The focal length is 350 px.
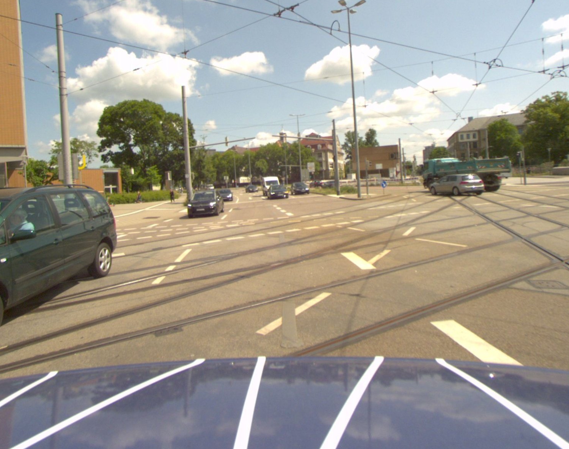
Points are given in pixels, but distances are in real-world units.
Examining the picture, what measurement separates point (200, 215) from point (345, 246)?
40.6ft

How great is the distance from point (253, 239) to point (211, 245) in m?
1.37

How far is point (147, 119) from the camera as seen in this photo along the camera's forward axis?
236ft

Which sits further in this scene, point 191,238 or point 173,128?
point 173,128

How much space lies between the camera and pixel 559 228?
36.4 feet

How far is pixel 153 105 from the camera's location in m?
65.2

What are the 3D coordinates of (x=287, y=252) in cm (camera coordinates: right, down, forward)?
(4, 65, 878)

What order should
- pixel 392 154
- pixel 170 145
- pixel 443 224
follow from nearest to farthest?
pixel 443 224, pixel 170 145, pixel 392 154

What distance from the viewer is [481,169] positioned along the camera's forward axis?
25063 millimetres

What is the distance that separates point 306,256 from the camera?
326 inches

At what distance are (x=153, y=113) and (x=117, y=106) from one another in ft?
27.9

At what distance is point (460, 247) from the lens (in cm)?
857

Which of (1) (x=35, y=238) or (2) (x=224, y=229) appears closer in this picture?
(1) (x=35, y=238)

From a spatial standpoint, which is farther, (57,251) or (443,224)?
(443,224)

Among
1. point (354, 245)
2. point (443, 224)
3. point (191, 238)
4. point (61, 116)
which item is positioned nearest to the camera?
point (354, 245)

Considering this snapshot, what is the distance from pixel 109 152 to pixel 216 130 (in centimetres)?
5075

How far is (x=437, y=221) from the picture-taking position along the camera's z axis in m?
13.6

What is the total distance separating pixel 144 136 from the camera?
216 ft

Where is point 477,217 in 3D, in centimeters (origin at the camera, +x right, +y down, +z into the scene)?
(760, -33, 1436)

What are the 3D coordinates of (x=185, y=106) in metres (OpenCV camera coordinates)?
(-8.83, -10.43, 29.16)

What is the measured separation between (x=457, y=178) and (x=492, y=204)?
8.53m

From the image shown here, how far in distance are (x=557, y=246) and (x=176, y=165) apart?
6305cm

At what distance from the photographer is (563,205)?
59.3ft
